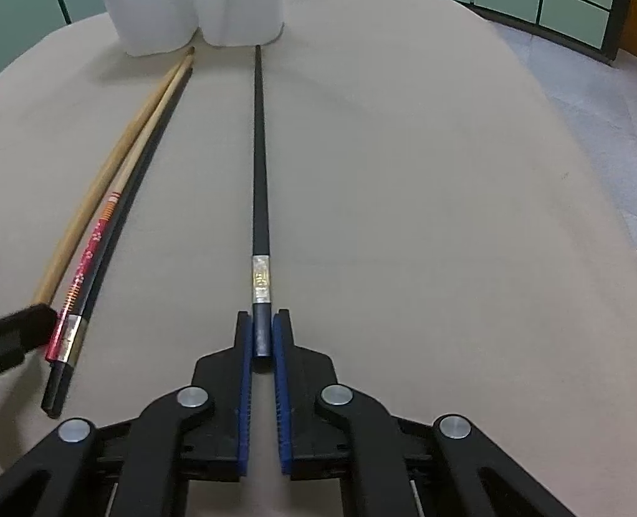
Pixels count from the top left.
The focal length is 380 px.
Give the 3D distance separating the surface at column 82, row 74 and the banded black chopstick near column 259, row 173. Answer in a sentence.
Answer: distance from the surface at column 82, row 74 to the banded black chopstick near column 259, row 173 is roughly 23.4 centimeters
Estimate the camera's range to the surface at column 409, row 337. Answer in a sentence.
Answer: The surface at column 409, row 337 lies at roughly 12.7 centimeters from the camera.
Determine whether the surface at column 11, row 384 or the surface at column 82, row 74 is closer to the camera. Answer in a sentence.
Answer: Of the surface at column 11, row 384 and the surface at column 82, row 74, the shallower in depth is the surface at column 11, row 384.
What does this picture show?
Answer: A black gripper with blue-lined jaws is positioned around a dark chopstick on a pale surface, with more chopsticks to the left and two white objects at the top.
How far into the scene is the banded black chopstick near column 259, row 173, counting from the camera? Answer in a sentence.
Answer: The camera depth at the banded black chopstick near column 259, row 173 is 17.0 centimeters.
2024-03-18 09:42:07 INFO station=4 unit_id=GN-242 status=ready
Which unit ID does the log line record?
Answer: The unit ID is GN-242.
